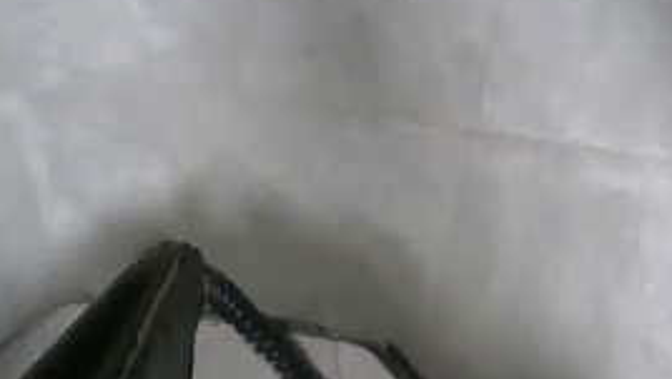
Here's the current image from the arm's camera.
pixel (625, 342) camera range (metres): 0.771
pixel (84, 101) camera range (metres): 0.968
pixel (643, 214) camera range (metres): 0.794
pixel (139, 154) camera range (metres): 0.937
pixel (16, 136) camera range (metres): 0.979
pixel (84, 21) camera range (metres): 0.987
